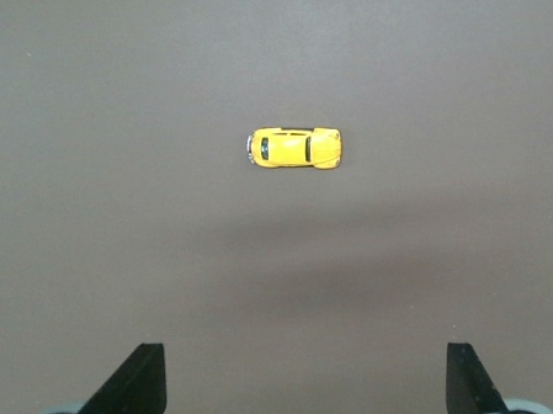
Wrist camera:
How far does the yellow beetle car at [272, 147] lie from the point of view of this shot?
0.553 metres
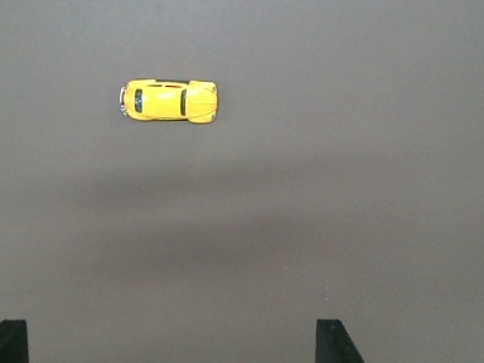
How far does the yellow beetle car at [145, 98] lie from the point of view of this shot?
0.544 metres
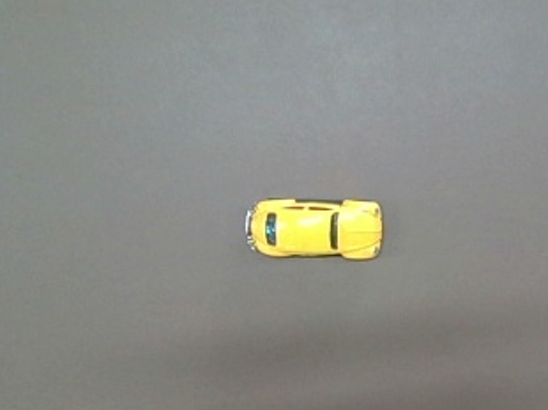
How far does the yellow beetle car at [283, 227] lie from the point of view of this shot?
0.545 metres
